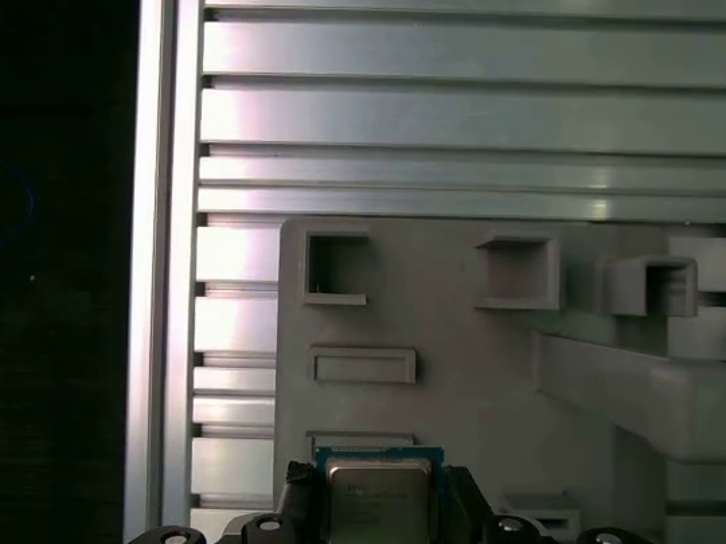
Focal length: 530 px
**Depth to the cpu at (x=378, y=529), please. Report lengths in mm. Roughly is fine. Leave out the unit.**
147

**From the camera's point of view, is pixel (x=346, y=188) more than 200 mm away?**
Yes.

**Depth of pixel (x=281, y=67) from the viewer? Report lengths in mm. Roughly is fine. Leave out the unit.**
305

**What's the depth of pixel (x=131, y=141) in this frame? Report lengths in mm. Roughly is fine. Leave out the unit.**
1159

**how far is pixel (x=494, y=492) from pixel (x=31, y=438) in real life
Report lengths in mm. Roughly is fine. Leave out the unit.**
1167

